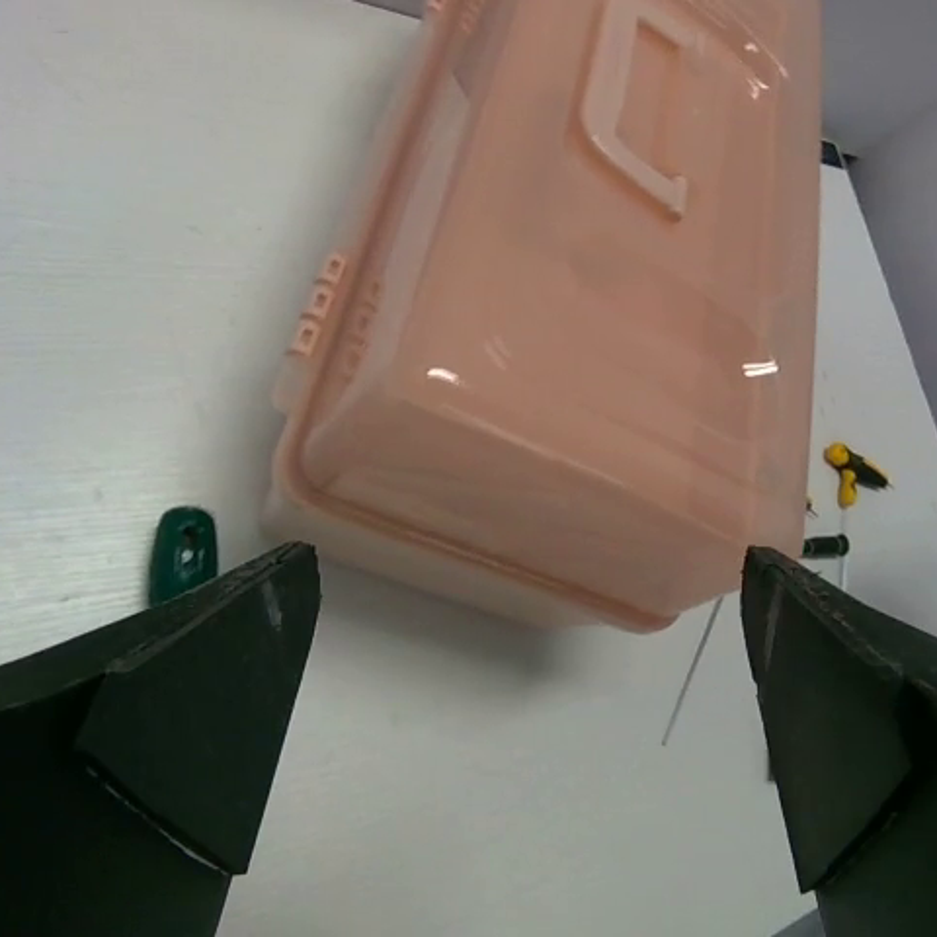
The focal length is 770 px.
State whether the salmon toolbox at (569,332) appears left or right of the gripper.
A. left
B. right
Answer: B. right
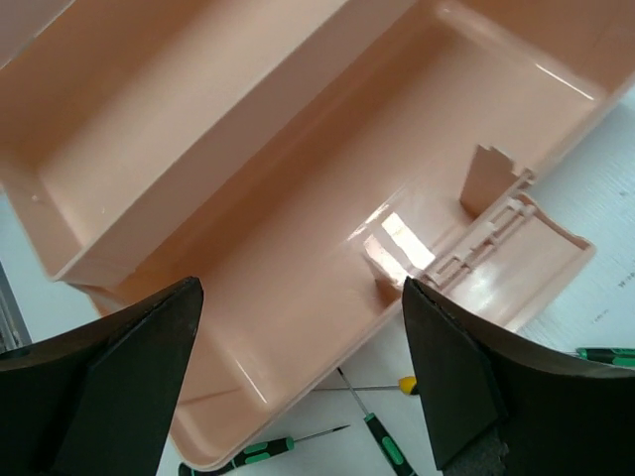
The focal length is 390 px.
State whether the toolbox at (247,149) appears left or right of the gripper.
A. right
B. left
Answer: B. left
